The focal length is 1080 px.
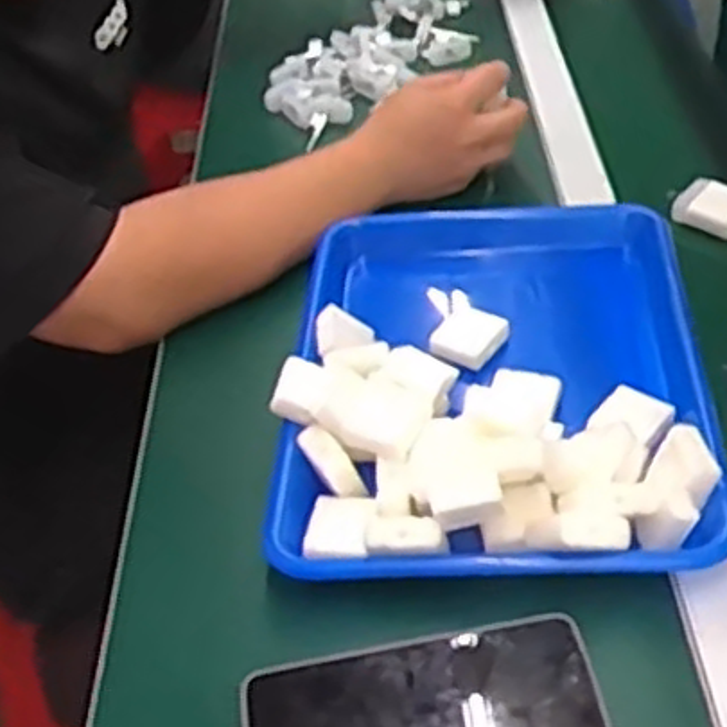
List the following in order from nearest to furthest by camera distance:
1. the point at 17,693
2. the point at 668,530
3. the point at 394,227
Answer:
the point at 668,530
the point at 394,227
the point at 17,693

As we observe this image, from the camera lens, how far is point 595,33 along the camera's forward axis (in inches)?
41.85

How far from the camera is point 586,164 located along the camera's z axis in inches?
33.96

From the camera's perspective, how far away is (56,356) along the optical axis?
0.72 meters

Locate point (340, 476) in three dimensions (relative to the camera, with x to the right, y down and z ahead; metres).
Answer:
(-0.013, 0.062, 0.587)

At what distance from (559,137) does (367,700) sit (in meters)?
0.53

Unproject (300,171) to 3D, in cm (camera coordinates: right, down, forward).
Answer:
(-4.3, -13.2, 74.9)

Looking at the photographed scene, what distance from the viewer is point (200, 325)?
0.74 m

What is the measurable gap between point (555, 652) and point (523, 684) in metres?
0.02

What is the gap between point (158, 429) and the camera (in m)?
0.67

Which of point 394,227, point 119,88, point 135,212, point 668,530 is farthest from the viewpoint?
point 119,88

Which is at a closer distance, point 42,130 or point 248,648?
point 248,648

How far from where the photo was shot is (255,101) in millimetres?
939

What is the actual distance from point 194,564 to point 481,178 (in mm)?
402

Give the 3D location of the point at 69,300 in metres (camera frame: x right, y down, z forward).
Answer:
(-0.184, -0.039, 0.683)

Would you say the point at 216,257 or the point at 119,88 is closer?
the point at 216,257

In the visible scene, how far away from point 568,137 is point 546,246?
0.15 meters

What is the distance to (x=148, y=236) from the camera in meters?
0.69

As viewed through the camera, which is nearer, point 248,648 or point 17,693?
point 248,648

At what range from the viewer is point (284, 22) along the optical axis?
43.53 inches

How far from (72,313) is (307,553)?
24.3 centimetres

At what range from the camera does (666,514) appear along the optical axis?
1.754 feet

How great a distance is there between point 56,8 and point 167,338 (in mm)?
255
